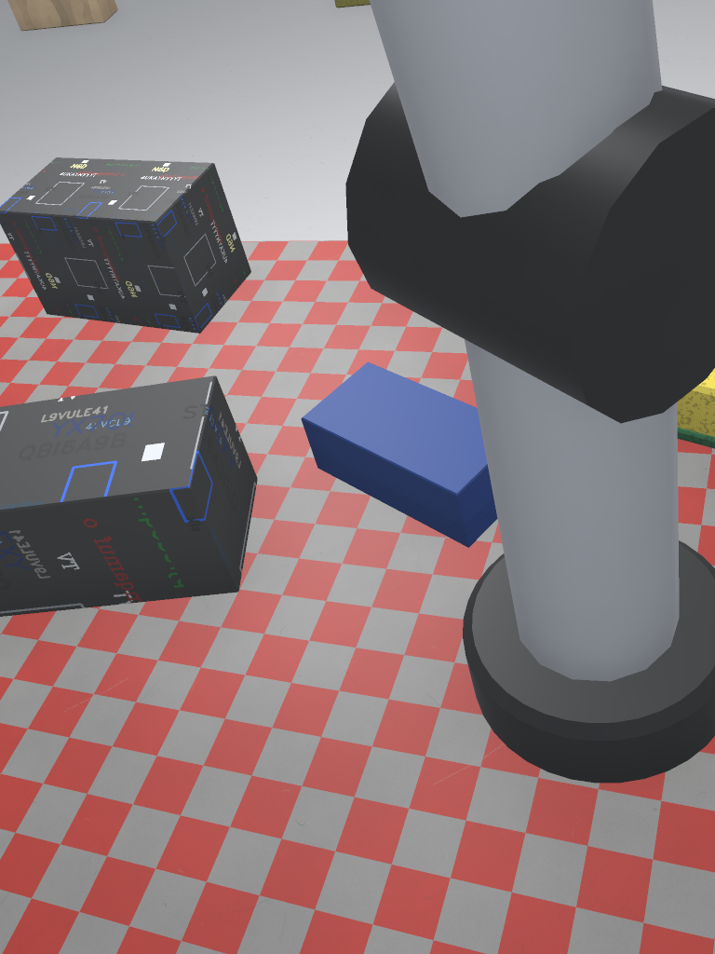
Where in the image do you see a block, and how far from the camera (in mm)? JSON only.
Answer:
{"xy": [406, 450], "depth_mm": 446}

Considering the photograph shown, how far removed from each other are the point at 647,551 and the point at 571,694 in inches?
2.52

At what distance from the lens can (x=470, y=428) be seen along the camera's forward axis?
447 millimetres

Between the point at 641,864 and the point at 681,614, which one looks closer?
the point at 641,864

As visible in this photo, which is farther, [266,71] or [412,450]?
[266,71]

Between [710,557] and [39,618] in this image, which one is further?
[39,618]

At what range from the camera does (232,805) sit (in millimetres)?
381

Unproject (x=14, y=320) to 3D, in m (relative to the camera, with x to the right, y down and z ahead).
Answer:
(-0.218, -0.100, 0.662)

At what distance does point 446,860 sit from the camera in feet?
1.14

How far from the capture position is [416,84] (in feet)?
0.69

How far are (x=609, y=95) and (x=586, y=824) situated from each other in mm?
239

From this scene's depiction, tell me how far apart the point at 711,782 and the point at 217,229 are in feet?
1.33

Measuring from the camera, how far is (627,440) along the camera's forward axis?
272 mm

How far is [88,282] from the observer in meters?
0.61

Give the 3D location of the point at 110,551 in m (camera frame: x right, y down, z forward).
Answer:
(-0.104, 0.032, 0.439)

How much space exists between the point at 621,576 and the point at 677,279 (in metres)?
0.11

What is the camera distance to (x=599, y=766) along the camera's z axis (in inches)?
13.55

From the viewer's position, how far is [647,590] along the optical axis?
0.32 m
